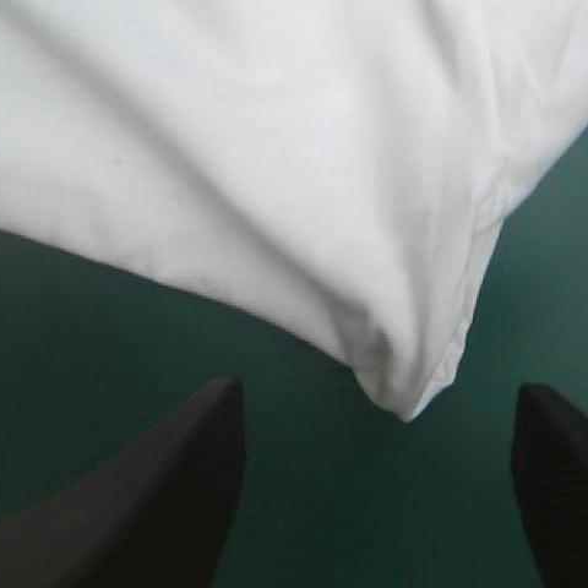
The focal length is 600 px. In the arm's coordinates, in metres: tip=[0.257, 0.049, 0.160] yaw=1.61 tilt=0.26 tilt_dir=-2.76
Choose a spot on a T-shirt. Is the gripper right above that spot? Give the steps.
T-shirt: at (289, 161)
Spot straight below the gripper: (393, 350)
Error right in the picture ~ -0.035 m
Error up in the picture ~ 0.056 m
Picture right, in the arm's axes = (cos(yaw), sin(yaw)) = (cos(1.61), sin(1.61)) = (-0.039, 0.999)
Picture up, in the arm's axes = (-sin(yaw), cos(yaw)) = (-0.999, -0.039)
Move = error right * picture right + error up * picture up = -0.035 * (-0.039, 0.999) + 0.056 * (-0.999, -0.039) = (-0.055, -0.037) m
New position = tip + move = (0.257, 0.049) + (-0.055, -0.037) = (0.202, 0.012) m
Distance to move = sqrt((-0.055)**2 + (-0.037)**2) = 0.066 m
Lined up (within 0.02 m)? 0.066 >= 0.02, so no
